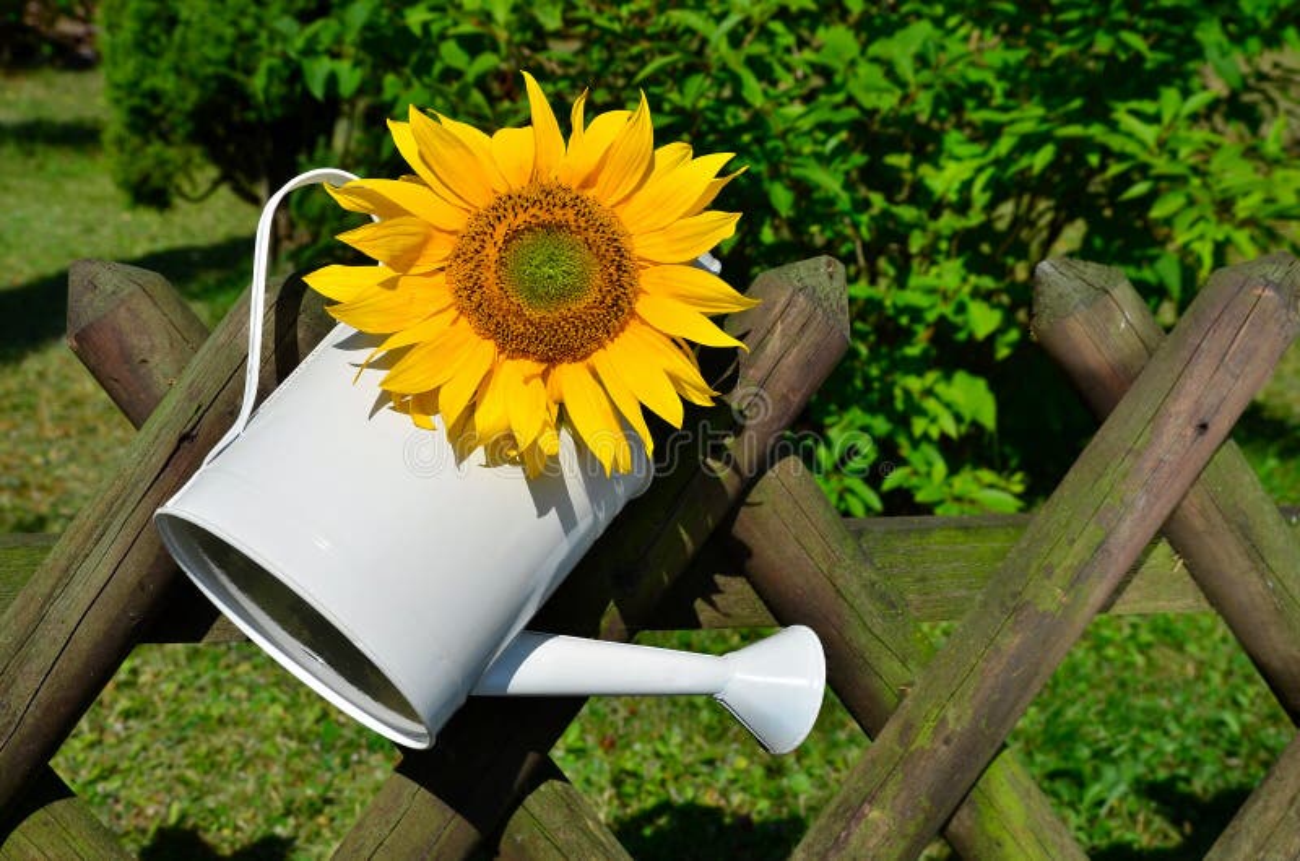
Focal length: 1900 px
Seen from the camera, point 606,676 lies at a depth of 96.3 centimetres.
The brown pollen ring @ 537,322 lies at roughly 84.7 centimetres from the camera.
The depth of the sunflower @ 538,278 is 84.5 centimetres.
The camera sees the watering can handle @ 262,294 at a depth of 92.4 centimetres.
